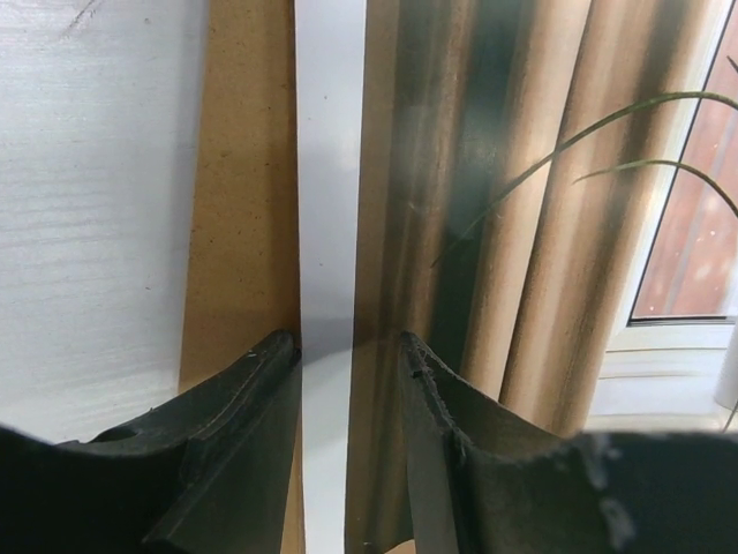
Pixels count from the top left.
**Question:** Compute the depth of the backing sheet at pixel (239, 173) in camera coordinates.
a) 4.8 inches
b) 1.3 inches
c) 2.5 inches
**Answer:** a

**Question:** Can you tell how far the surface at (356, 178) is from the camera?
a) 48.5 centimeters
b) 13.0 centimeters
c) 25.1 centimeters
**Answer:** b

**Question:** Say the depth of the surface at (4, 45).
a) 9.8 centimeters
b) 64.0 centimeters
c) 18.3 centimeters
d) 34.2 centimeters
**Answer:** a

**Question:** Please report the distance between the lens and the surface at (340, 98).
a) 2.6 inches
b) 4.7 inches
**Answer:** b

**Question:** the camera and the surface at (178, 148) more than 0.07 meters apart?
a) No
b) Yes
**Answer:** b

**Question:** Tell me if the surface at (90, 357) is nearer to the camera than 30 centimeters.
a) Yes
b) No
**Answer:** a

